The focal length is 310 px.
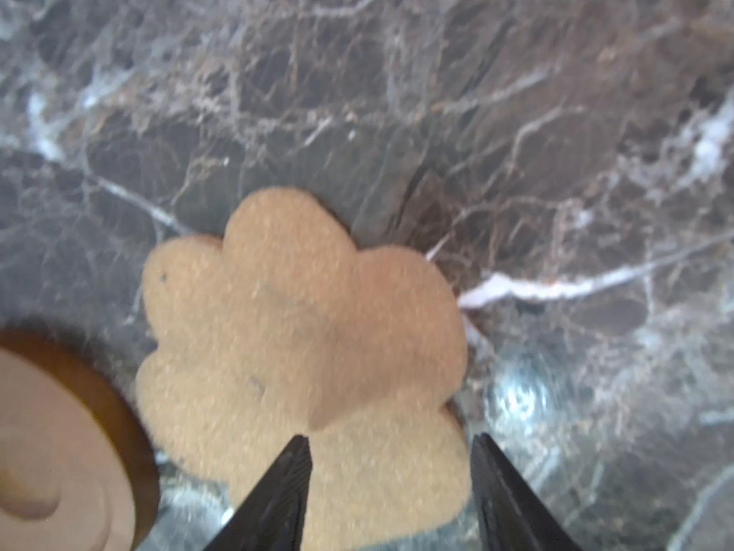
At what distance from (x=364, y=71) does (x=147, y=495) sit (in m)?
0.165

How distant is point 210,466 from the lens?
0.388 ft

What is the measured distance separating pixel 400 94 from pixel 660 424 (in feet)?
0.415

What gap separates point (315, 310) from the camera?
97 millimetres

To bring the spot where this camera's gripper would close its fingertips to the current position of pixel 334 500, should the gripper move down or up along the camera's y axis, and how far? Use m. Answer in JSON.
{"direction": "down", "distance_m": 0.025}

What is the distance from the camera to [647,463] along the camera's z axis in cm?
9.7

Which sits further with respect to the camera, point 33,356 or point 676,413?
point 33,356

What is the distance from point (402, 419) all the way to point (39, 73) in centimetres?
15.3

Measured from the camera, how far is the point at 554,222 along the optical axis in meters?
0.086

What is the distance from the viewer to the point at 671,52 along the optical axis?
73mm

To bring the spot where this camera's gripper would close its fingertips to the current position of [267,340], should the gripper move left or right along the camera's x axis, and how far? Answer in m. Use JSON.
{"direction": "left", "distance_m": 0.037}

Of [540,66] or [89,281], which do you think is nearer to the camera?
[540,66]

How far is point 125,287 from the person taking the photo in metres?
0.115

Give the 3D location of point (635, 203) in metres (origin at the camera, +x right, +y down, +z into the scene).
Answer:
(0.075, -0.019, 0.082)

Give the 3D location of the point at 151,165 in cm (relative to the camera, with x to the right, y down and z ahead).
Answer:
(-6.8, -3.3, 10.4)

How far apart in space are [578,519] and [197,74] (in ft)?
0.611

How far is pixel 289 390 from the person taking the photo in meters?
0.104

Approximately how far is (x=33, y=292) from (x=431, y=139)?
151mm

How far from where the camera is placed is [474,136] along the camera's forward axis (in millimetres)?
85

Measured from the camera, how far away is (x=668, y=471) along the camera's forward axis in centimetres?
9.6

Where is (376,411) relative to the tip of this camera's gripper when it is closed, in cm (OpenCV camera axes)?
(-0.2, -0.9, 0.7)

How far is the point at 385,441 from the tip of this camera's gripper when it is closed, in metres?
0.009

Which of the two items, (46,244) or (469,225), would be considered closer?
(469,225)

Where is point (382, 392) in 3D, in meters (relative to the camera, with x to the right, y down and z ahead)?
(0.005, 0.035, 0.099)

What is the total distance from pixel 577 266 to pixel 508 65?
2.22 inches
